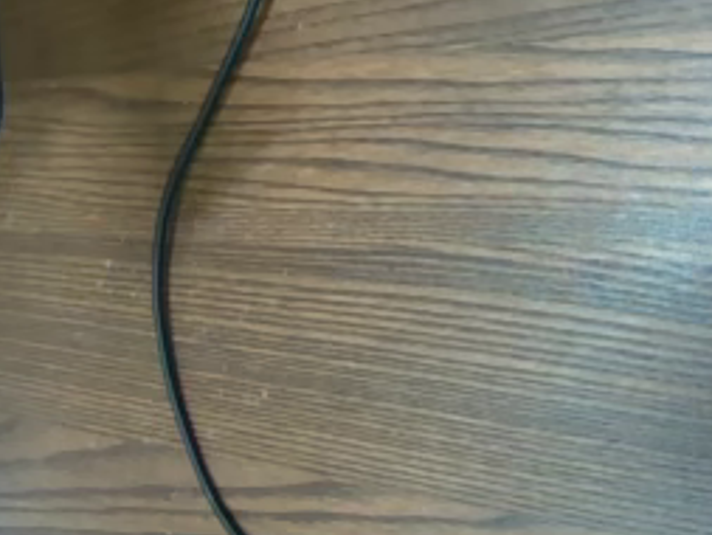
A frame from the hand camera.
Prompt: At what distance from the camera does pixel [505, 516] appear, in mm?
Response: approximately 324 millimetres

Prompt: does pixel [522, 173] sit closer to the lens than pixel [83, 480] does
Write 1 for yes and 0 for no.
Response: 1

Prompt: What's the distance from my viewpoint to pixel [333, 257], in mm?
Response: approximately 353 millimetres

